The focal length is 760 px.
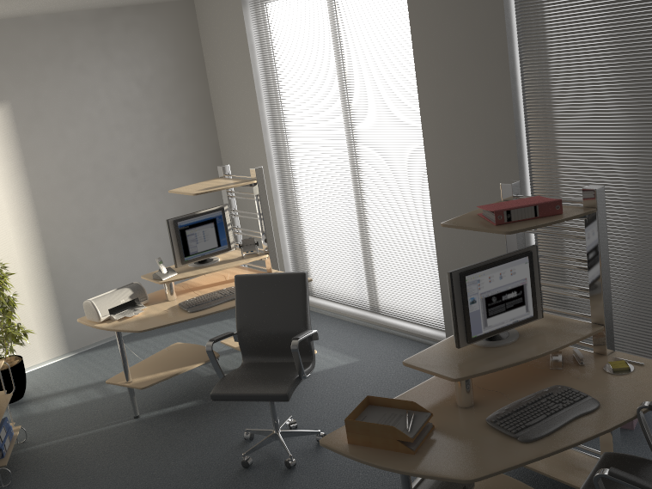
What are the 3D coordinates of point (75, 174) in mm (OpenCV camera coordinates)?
(-2247, -623, 6720)

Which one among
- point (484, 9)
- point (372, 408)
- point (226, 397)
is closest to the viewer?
point (372, 408)

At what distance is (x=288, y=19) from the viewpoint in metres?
6.55

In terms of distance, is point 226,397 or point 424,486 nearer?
point 424,486

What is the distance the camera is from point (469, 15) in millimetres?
4873

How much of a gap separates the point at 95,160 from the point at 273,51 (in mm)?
1895

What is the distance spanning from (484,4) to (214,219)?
2.49m

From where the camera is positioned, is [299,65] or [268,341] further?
[299,65]

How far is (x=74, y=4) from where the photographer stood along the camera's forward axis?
5.94 metres

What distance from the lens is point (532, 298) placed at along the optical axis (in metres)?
3.75

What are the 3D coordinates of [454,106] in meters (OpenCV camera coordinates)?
(0.87, -0.94, 5.18)

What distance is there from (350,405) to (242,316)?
3.34 ft

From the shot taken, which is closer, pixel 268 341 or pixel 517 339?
pixel 517 339

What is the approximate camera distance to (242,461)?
4618mm

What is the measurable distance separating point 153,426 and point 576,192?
10.6ft

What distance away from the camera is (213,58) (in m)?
7.28

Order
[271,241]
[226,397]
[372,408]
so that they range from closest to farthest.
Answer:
[372,408]
[226,397]
[271,241]

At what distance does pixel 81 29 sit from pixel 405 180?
320 centimetres

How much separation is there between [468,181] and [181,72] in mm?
3344

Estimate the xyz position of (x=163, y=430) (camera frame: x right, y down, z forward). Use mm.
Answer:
(-1118, 1276, 5245)

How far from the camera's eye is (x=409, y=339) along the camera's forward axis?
6168mm

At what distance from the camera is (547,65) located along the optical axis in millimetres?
4632

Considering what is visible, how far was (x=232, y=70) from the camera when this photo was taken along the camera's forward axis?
23.3 ft
